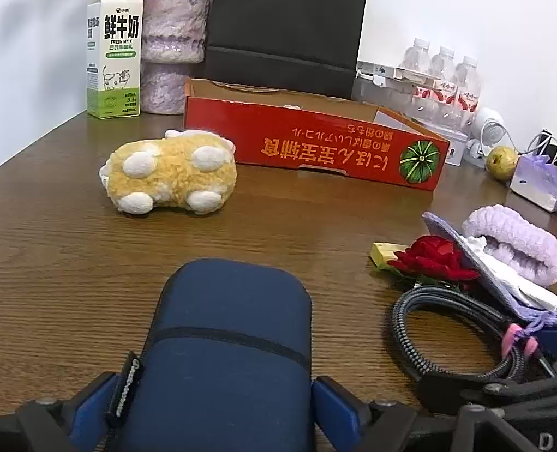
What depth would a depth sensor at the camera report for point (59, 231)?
I'd say 0.260 m.
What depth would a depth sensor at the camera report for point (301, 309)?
I'd say 0.176 m.
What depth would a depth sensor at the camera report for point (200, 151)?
I'd say 0.292 m.
